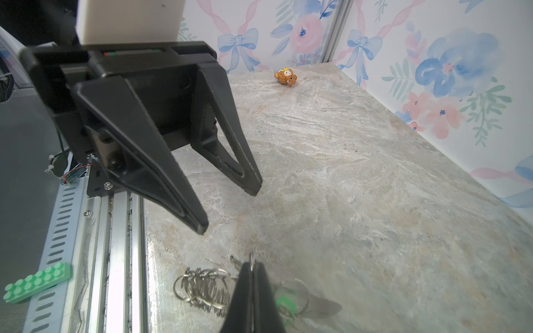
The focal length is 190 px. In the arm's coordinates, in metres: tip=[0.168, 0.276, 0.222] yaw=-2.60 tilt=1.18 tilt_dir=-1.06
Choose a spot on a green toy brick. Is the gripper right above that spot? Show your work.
Green toy brick: pixel (45, 279)
Spot straight below the gripper: (240, 314)
Error right in the picture ≈ -0.260 m
Error up in the picture ≈ 0.028 m
Picture right, in the arm's axes = (cos(yaw), sin(yaw)) = (cos(-2.60), sin(-2.60)) = (-0.857, -0.516)
Picture up, in the arm's axes = (-sin(yaw), cos(yaw)) = (0.516, -0.857)
Move = error right × picture right + error up × picture up = -0.260 × (-0.857, -0.516) + 0.028 × (0.516, -0.857) = (0.237, 0.110) m
New position = tip + move = (0.168, 0.276) + (0.237, 0.110) = (0.405, 0.386) m
Distance to move = √(0.237² + 0.110²) = 0.261 m
Lined up (within 0.02 m)? 0.261 ≥ 0.02, so no
